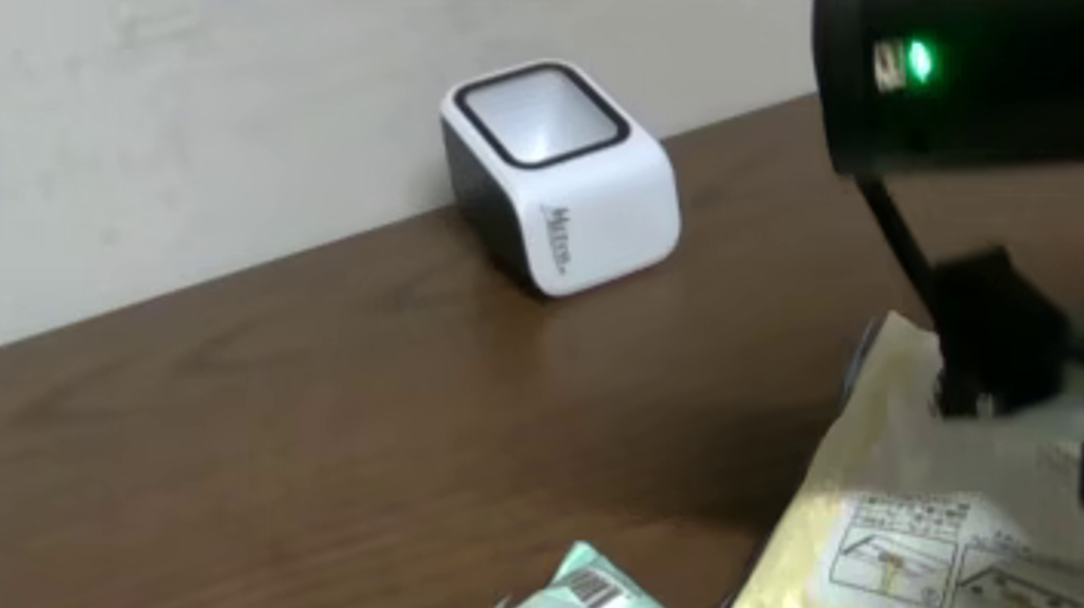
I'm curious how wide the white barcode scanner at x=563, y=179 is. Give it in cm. 10.7 cm
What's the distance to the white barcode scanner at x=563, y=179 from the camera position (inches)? 18.8 in
